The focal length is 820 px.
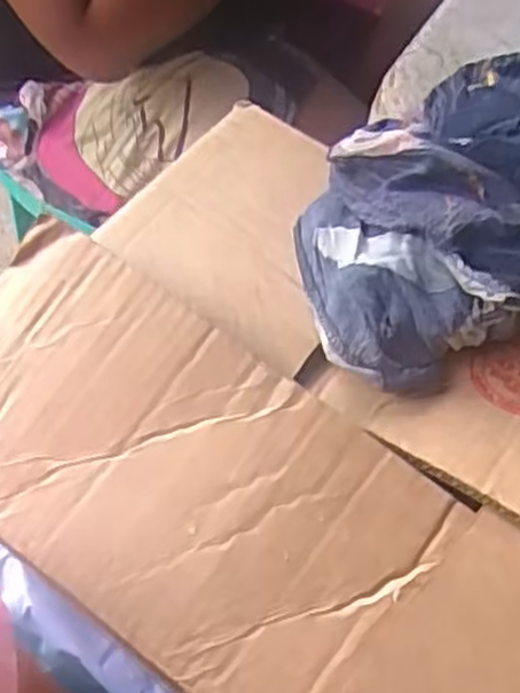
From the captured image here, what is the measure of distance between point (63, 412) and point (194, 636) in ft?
0.371

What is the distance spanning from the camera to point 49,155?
0.735 meters

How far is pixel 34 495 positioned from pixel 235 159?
209mm

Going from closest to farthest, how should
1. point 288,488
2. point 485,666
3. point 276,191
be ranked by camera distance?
point 485,666 < point 288,488 < point 276,191

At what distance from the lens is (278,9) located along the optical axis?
0.822 metres

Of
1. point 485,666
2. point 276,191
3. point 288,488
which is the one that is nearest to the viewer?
point 485,666

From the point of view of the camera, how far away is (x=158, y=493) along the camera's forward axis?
34.9cm

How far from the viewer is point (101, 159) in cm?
71.8

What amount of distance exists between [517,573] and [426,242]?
0.143 meters

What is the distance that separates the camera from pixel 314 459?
351 mm

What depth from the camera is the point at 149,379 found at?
363 millimetres

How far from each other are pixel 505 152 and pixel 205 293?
150mm

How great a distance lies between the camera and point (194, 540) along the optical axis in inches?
13.29

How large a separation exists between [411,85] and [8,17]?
0.392 meters

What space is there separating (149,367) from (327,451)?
0.284 feet

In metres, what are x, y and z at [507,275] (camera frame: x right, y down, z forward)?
(0.106, -0.030, 0.359)

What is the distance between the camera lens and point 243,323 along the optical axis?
0.393 metres

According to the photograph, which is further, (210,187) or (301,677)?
(210,187)

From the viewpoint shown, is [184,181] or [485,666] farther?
[184,181]

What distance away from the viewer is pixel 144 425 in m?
0.358

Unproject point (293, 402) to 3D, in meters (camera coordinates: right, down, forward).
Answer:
(0.015, 0.025, 0.359)

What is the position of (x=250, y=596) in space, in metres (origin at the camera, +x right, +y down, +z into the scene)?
(-0.004, 0.102, 0.329)

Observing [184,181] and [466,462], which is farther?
[184,181]
